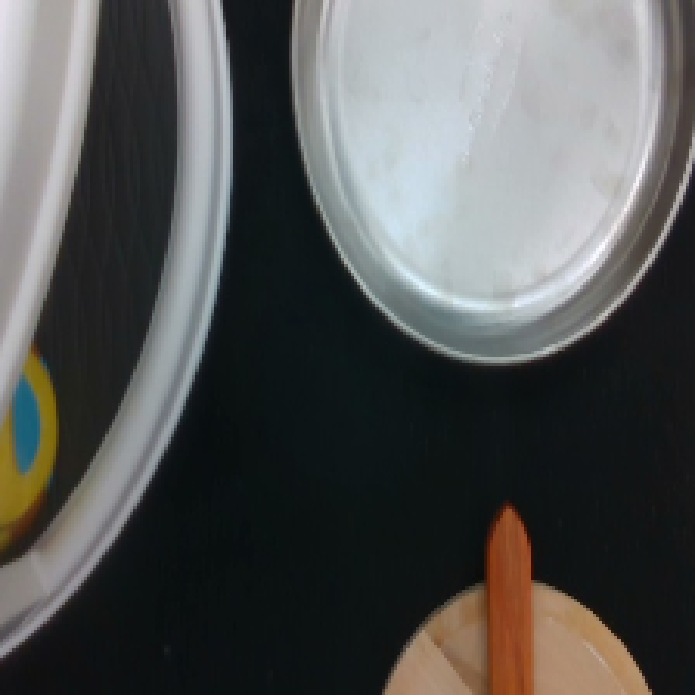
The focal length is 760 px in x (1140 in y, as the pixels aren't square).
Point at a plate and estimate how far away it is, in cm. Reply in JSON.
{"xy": [497, 162], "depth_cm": 32.0}
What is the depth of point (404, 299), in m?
0.314
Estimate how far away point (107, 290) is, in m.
0.308
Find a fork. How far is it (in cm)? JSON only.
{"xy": [510, 597], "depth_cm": 30.8}
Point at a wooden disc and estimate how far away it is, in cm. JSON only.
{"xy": [575, 653], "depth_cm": 31.4}
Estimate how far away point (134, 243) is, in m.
0.307
